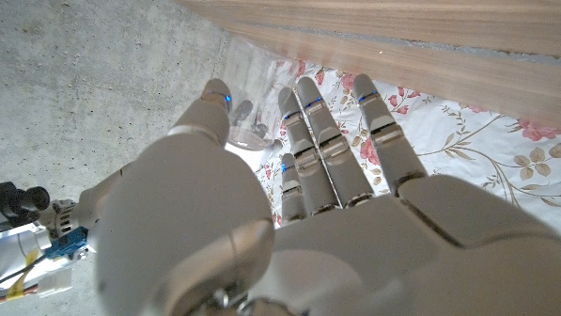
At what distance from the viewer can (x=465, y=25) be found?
0.178 metres

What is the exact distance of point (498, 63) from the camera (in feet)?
0.703

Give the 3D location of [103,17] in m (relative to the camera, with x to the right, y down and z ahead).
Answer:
(-0.436, -0.318, 0.528)

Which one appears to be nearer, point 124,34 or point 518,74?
point 518,74

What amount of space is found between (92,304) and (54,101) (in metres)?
0.725

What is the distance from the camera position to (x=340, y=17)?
0.264 meters

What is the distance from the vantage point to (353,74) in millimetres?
593

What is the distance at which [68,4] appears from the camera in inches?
18.97

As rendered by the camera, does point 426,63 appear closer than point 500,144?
Yes

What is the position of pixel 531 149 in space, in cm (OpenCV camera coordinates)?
(43.4, -1.4, 35.7)

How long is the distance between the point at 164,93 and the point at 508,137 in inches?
34.22

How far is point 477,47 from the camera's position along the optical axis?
0.203 meters

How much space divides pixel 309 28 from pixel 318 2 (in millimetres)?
107

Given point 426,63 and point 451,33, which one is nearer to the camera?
point 451,33

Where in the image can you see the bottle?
[245, 129]

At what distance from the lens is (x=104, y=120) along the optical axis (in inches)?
24.29

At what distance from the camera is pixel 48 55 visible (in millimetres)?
494

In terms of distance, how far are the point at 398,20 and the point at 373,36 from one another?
65mm
